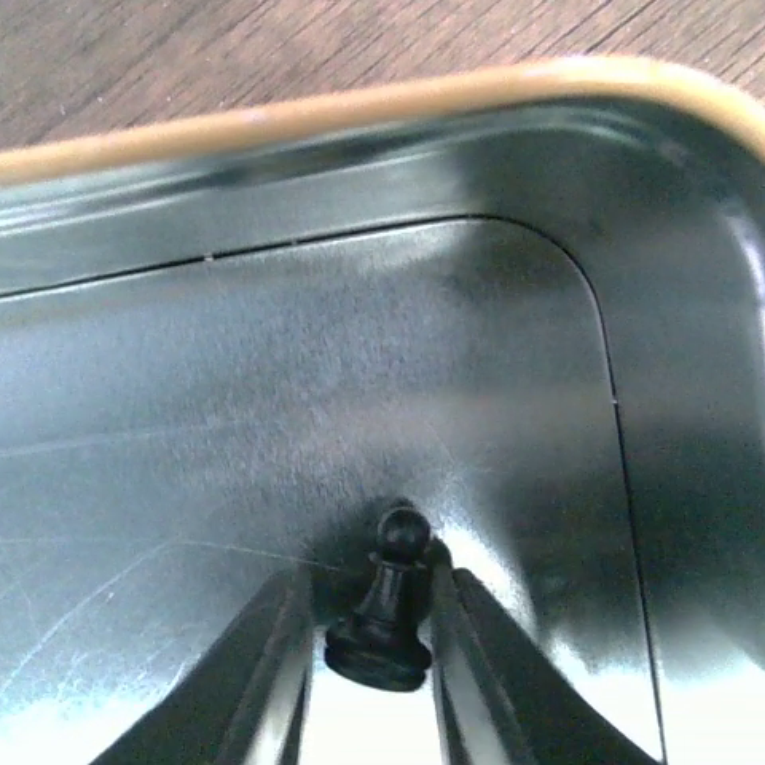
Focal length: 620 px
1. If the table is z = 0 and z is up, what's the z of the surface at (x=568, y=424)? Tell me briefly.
Its height is 0.0 centimeters.
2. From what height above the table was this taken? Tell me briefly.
It's 10.0 centimeters up.
